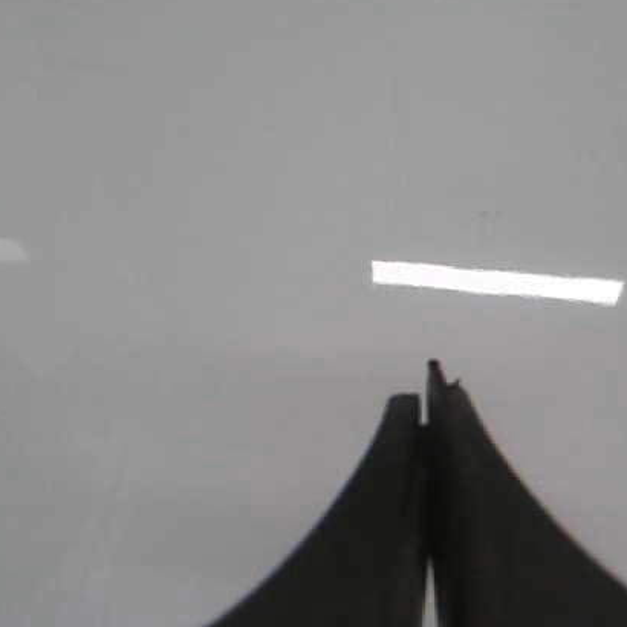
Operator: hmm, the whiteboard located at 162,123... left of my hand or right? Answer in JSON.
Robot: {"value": "left"}
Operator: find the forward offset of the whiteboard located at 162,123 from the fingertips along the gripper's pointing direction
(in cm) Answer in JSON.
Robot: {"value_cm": 24.0}
